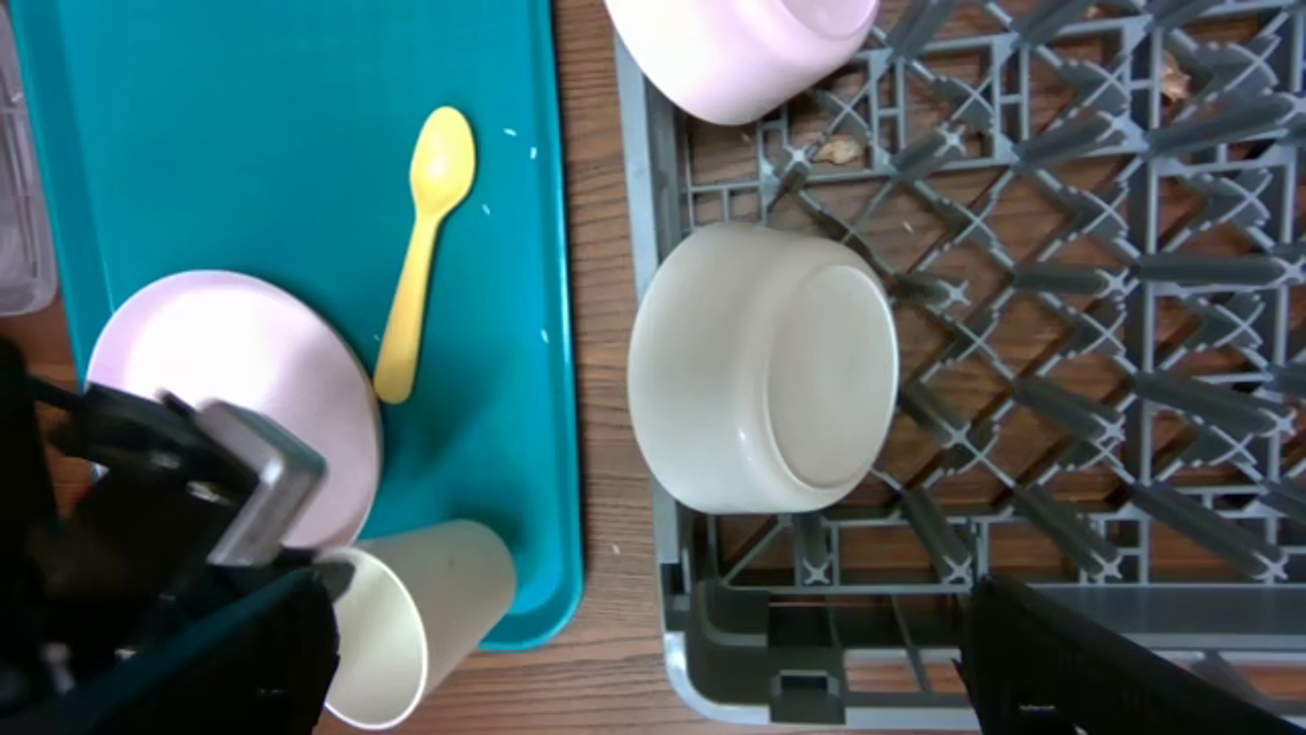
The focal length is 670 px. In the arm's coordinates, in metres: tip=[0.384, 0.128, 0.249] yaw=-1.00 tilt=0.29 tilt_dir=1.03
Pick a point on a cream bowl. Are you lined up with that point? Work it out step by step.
Cream bowl: pixel (766, 368)
Where the gripper would land: (699, 406)
Offset right in the image ≈ 0.022 m
Offset up in the image ≈ 0.013 m
Image right, in the arm's axes = (cos(yaw), sin(yaw)) = (cos(-1.00), sin(-1.00)) = (0.540, -0.841)
Image up, in the arm's axes = (-sin(yaw), cos(yaw)) = (0.841, 0.540)
Move = offset right × image right + offset up × image up = 0.022 × (0.540, -0.841) + 0.013 × (0.841, 0.540) = (0.023, -0.011) m
Target = tip + move = (0.384, 0.128) + (0.023, -0.011) = (0.407, 0.117) m
Distance to move = √(0.023² + (-0.011)²) = 0.025 m
Lined up (within 0.02 m)? 0.025 ≥ 0.02, so no
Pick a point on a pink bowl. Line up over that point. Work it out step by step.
Pink bowl: pixel (735, 52)
Where the gripper would land: (699, 406)
Offset right in the image ≈ 0.010 m
Offset up in the image ≈ 0.115 m
Image right, in the arm's axes = (cos(yaw), sin(yaw)) = (cos(-1.00), sin(-1.00)) = (0.540, -0.841)
Image up, in the arm's axes = (-sin(yaw), cos(yaw)) = (0.841, 0.540)
Move = offset right × image right + offset up × image up = 0.010 × (0.540, -0.841) + 0.115 × (0.841, 0.540) = (0.102, 0.054) m
Target = tip + move = (0.384, 0.128) + (0.102, 0.054) = (0.486, 0.182) m
Distance to move = √(0.102² + 0.054²) = 0.115 m
Lined up before moving (within 0.02 m)? 0.115 ≥ 0.02, so no
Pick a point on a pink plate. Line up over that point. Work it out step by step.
Pink plate: pixel (235, 378)
Where the gripper would land: (699, 406)
Offset right in the image ≈ -0.278 m
Offset up in the image ≈ -0.024 m (measured parallel to the ground, though from here the point appears above the landing spot)
Image right, in the arm's axes = (cos(yaw), sin(yaw)) = (cos(-1.00), sin(-1.00)) = (0.540, -0.841)
Image up, in the arm's axes = (-sin(yaw), cos(yaw)) = (0.841, 0.540)
Move = offset right × image right + offset up × image up = -0.278 × (0.540, -0.841) + (-0.024) × (0.841, 0.540) = (-0.170, 0.221) m
Target = tip + move = (0.384, 0.128) + (-0.170, 0.221) = (0.214, 0.349) m
Distance to move = √((-0.170)² + 0.221²) = 0.279 m
Lined up before moving (within 0.02 m)? 0.279 ≥ 0.02, so no
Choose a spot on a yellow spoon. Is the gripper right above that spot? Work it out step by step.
Yellow spoon: pixel (423, 246)
Where the gripper would land: (699, 406)
Offset right in the image ≈ -0.151 m
Offset up in the image ≈ 0.053 m
Image right, in the arm's axes = (cos(yaw), sin(yaw)) = (cos(-1.00), sin(-1.00)) = (0.540, -0.841)
Image up, in the arm's axes = (-sin(yaw), cos(yaw)) = (0.841, 0.540)
Move = offset right × image right + offset up × image up = -0.151 × (0.540, -0.841) + 0.053 × (0.841, 0.540) = (-0.037, 0.156) m
Target = tip + move = (0.384, 0.128) + (-0.037, 0.156) = (0.347, 0.284) m
Distance to move = √((-0.037)² + 0.156²) = 0.160 m
Lined up (within 0.02 m)? 0.160 ≥ 0.02, so no
